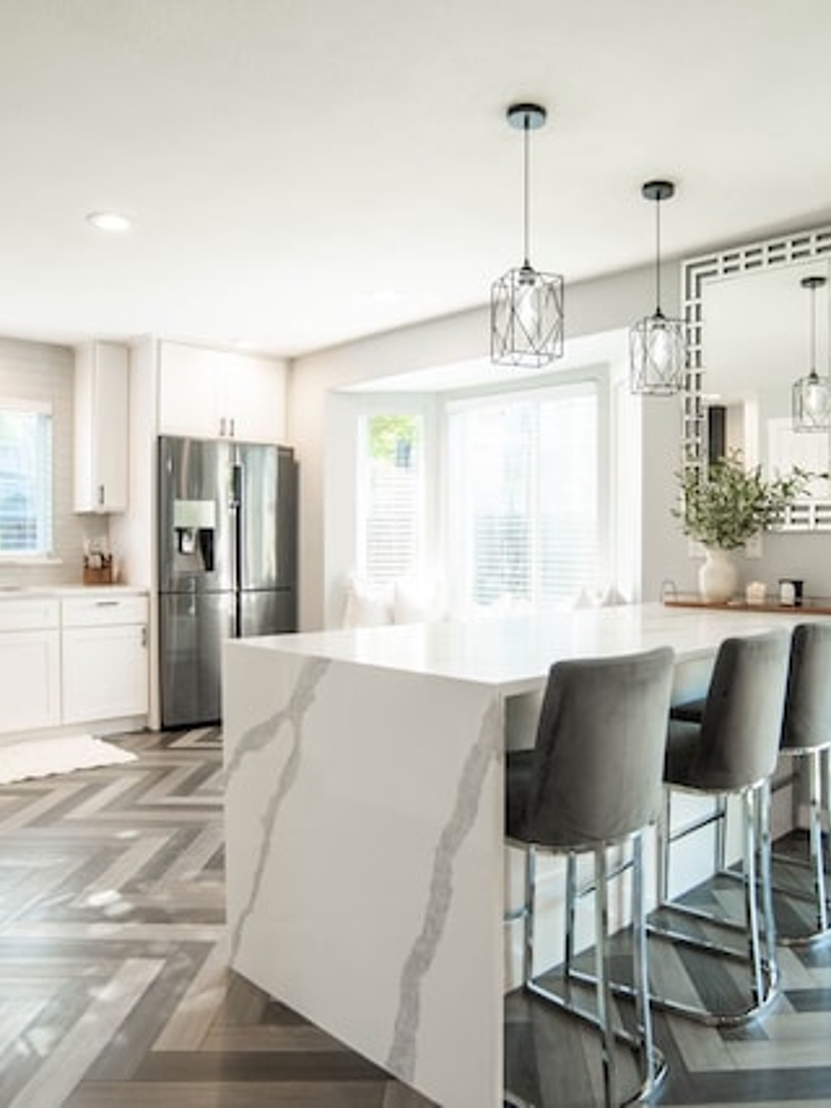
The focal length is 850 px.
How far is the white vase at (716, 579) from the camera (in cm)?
368.0
